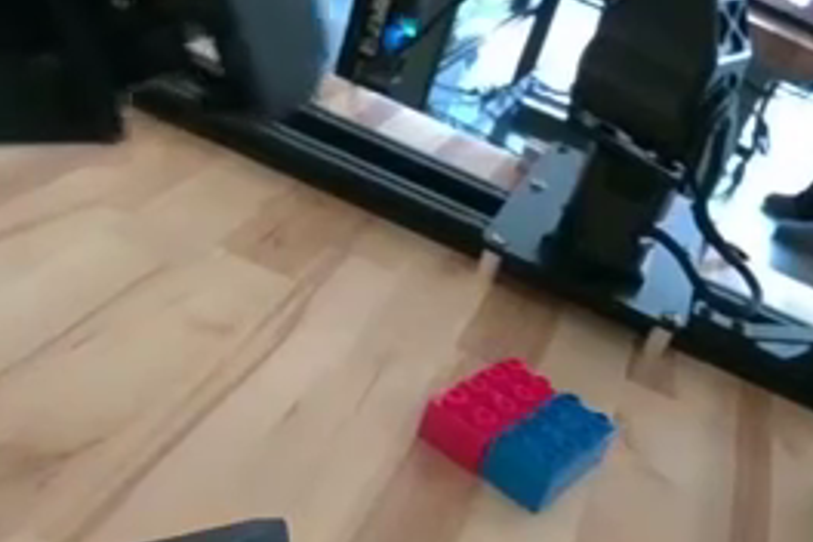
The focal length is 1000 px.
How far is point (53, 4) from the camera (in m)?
0.180
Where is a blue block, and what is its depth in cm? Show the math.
Location: (549, 451)
Endpoints: (524, 420), (575, 482)
Size in the image = sqrt((575 - 524)**2 + (482 - 420)**2) = 80 px
Actual size ~ 3.4 cm
Depth = focal length * actual size / size in the image = 1000 * 3.4 / 80 = 42.5 cm
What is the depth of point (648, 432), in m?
0.501
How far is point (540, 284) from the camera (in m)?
0.587
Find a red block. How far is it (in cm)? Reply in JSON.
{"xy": [481, 408], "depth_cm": 43.4}
